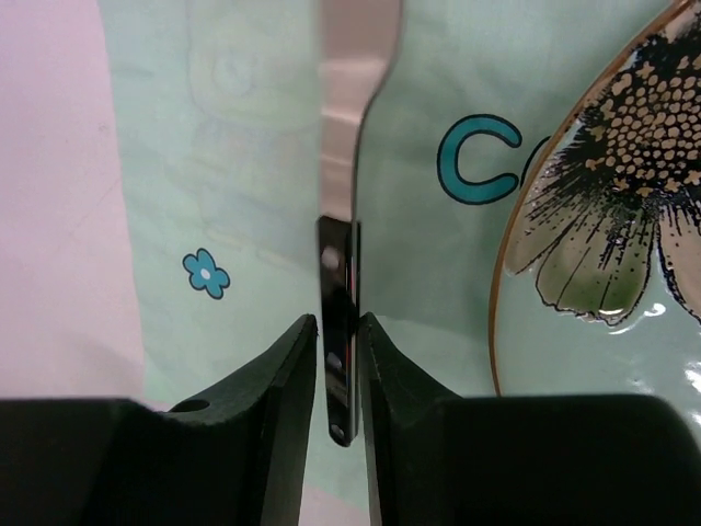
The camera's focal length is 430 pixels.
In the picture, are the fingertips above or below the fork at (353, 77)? Below.
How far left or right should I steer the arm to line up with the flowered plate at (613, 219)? Right by 72 mm.
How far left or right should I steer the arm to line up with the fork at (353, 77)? Right by 6 mm.
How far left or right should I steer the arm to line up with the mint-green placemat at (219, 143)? Left by 46 mm.
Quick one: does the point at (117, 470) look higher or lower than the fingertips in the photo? Lower.
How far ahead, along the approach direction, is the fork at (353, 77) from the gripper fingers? 49 mm.
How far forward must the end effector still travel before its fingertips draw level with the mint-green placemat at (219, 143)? 63 mm.
